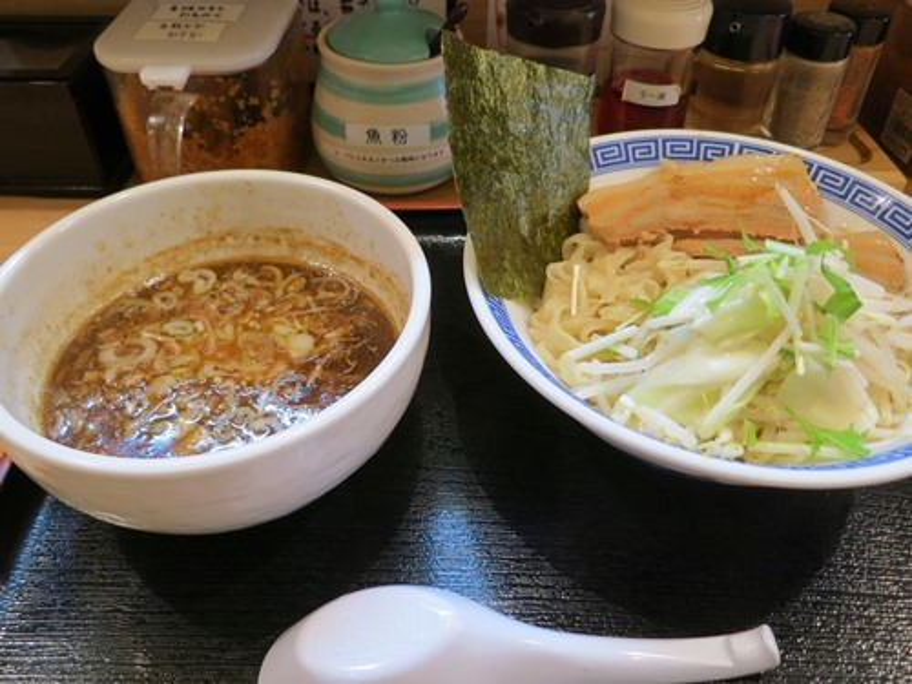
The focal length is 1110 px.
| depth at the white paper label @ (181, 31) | 22.5 inches |
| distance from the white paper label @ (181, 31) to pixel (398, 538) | 11.6 inches |
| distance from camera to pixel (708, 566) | 17.2 inches |
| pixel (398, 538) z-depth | 17.5 inches |
